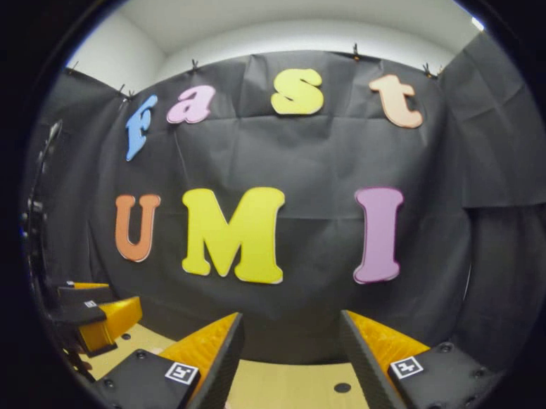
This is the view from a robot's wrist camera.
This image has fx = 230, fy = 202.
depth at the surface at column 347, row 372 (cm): 49.6
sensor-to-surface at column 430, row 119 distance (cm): 73.8
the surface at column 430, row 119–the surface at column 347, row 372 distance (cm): 117.0
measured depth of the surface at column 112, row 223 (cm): 88.4
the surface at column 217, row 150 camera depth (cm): 79.9
